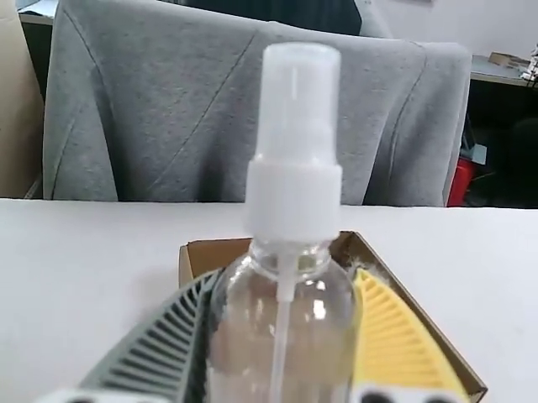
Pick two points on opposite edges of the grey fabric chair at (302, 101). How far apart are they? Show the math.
Physical size ≈ 49.5 cm
Opposite edges: (46, 97), (466, 104)
Apparent size = √((466 - 46)² + (104 - 97)²) = 420 px
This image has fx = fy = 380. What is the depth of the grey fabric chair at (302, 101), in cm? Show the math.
Depth = focal length × physical size / apparent size = 380 × 49.5 / 420 = 44.8 cm
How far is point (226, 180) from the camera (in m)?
0.48
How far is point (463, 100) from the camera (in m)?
0.48
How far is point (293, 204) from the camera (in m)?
0.08
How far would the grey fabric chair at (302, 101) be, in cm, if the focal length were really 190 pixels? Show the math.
Depth = focal length × physical size / apparent size = 190 × 49.5 / 420 = 22.4 cm
